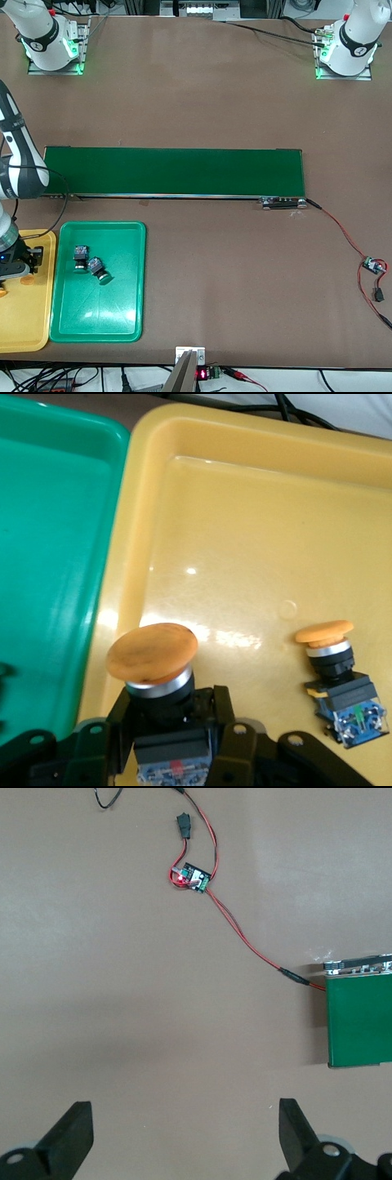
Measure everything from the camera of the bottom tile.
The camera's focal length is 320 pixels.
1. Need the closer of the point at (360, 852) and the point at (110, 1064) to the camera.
The point at (360, 852).
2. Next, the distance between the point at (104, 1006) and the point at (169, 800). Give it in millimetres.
About 373 millimeters.
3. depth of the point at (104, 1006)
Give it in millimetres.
About 589 millimeters.
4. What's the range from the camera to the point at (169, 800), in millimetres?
About 529 millimeters.
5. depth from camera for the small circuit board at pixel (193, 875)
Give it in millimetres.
About 535 millimeters.
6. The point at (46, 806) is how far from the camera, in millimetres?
About 542 millimeters.
